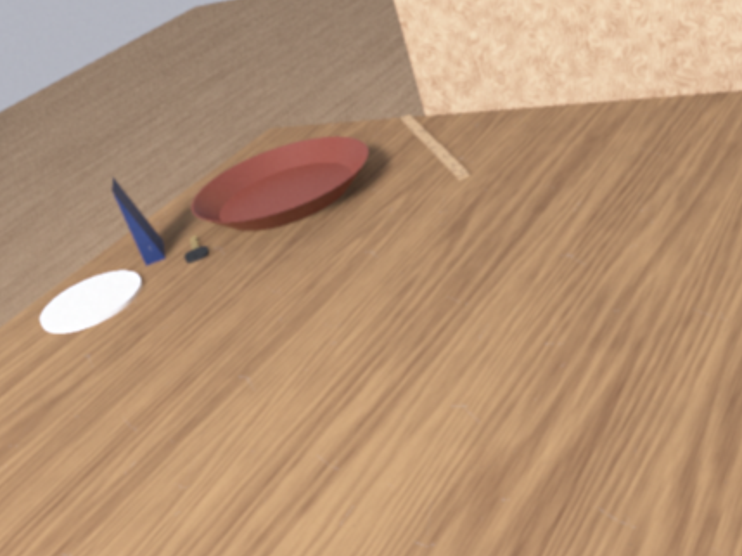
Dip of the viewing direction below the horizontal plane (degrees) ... 27°
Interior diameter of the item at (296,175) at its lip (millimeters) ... 166 mm
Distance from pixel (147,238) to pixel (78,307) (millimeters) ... 85 mm
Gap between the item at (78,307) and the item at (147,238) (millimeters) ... 16 mm
